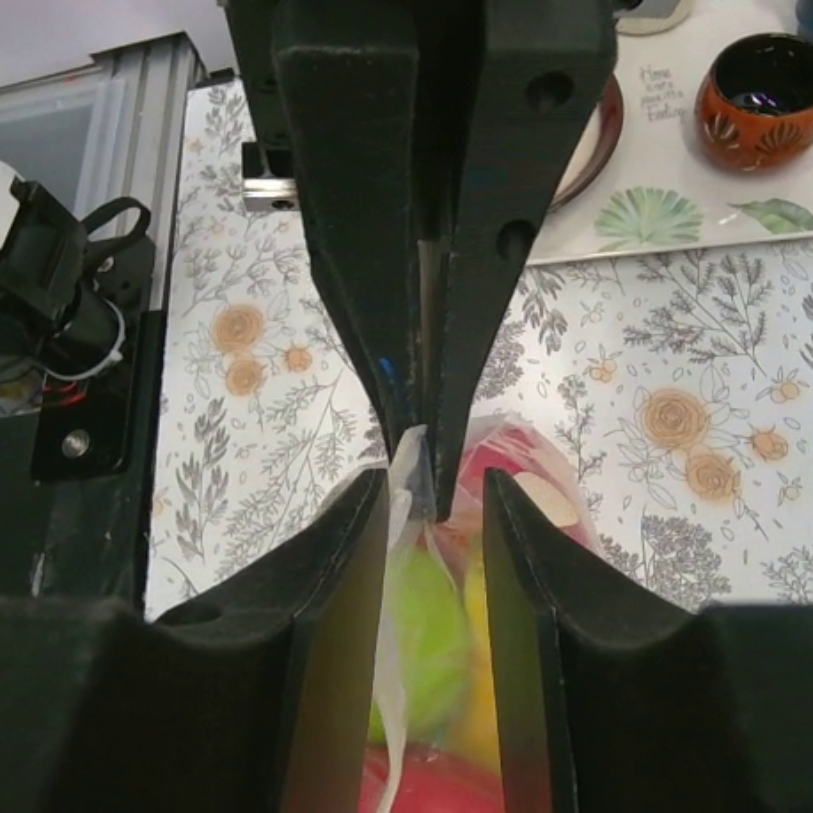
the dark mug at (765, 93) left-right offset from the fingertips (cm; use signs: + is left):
-21.7
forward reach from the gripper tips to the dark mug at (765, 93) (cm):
37.1
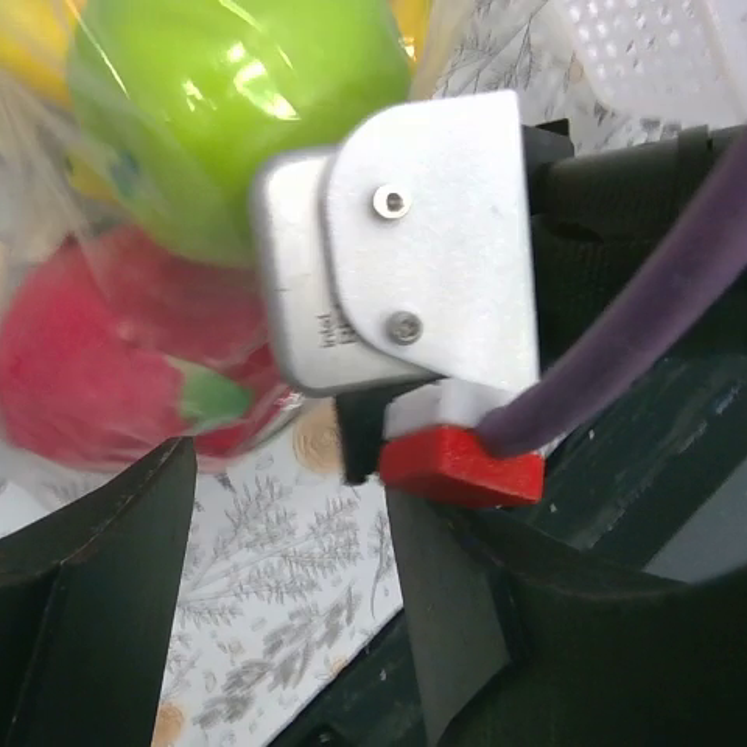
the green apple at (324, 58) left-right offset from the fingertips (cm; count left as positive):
-0.7
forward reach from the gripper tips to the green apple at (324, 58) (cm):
4.0
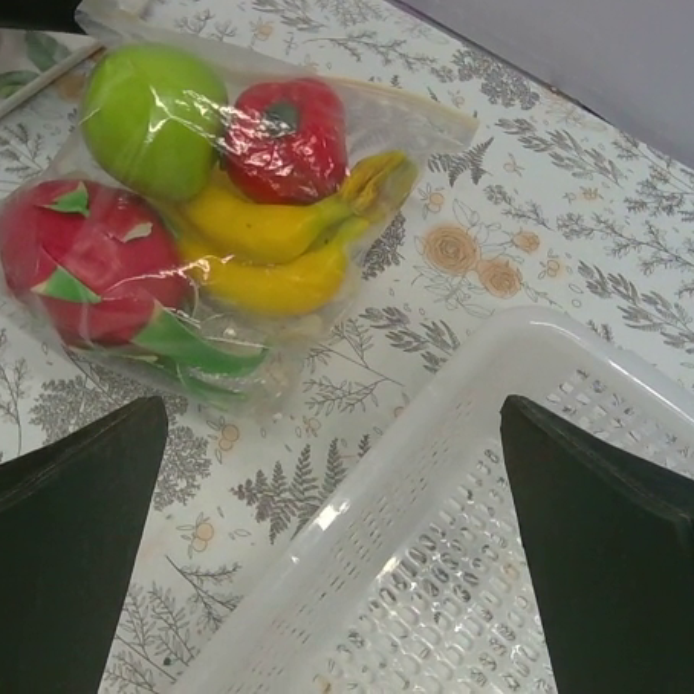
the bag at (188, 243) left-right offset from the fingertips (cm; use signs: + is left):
8.7
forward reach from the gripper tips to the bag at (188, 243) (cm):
18.6
